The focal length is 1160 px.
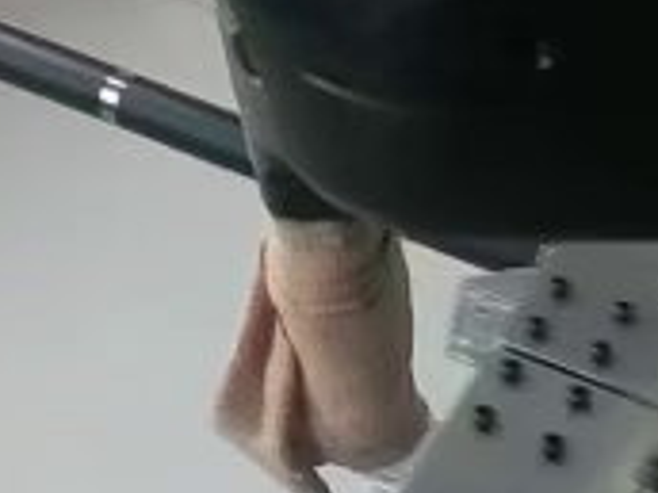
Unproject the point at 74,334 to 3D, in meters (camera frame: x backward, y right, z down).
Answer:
(-1.432, -0.297, 0.106)

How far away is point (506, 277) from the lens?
531 mm

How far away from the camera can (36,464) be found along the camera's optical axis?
1.277m

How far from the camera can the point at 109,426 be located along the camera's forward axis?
132.5 cm

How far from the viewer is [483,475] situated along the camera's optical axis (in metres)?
0.423

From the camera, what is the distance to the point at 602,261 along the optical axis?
52.2cm

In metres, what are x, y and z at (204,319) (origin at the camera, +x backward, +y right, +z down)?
(-1.470, -0.152, 0.091)

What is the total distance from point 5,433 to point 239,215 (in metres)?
0.458

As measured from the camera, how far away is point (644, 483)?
419 mm

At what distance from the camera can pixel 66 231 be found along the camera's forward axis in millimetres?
1573

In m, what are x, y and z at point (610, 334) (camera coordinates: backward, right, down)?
(-0.486, 0.120, 0.037)

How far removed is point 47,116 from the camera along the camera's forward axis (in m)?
1.765

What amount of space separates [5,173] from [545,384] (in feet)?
4.283

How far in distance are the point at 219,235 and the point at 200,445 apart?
363 mm

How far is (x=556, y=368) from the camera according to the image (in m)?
0.470
